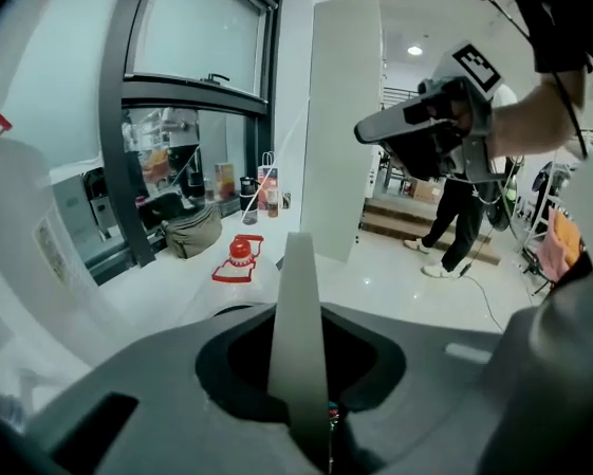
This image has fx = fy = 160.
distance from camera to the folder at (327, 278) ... not in this picture
depth order pixel (409, 123) vs pixel (273, 80) - farther ... pixel (273, 80)
